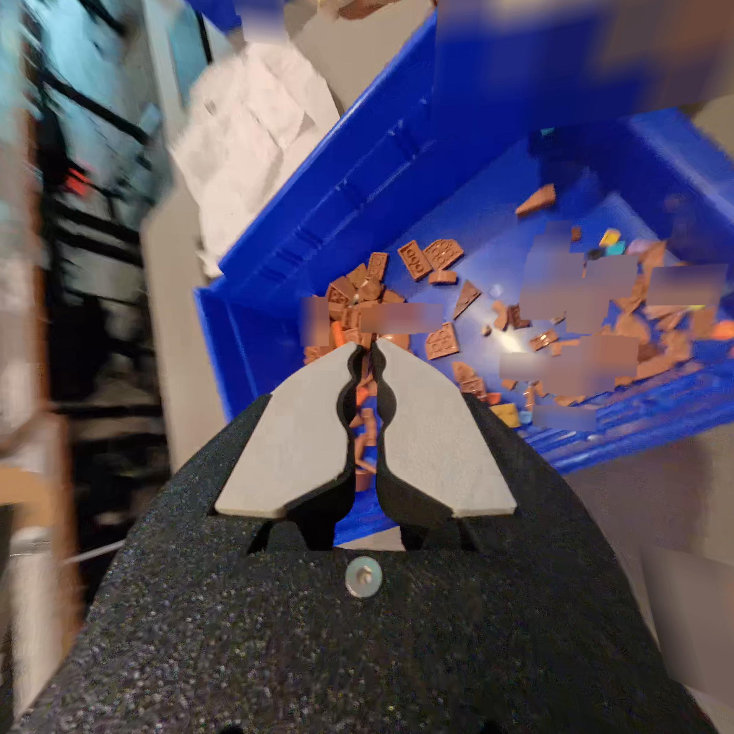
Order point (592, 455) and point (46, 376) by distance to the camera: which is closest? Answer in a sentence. Looking at point (592, 455) and point (46, 376), what sits nearer the lens is point (592, 455).
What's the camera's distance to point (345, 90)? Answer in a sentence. The distance between the lens and point (345, 90) is 31.0 cm.
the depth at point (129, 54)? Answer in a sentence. In this image, the depth of point (129, 54) is roughly 271.2 cm.
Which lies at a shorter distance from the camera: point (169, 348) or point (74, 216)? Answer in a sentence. Between point (74, 216) and point (169, 348), the nearer to the camera turns out to be point (169, 348).
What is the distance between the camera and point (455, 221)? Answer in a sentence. The scene depth at point (455, 221) is 24.1 cm.
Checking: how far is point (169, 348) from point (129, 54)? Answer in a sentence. Point (169, 348) and point (129, 54) are 396.2 cm apart.
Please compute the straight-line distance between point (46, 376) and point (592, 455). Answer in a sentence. The estimated distance from point (592, 455) to point (46, 376) is 175.8 cm.
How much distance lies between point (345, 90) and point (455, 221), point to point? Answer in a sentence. Taking depth into account, point (345, 90) and point (455, 221) are 20.1 cm apart.
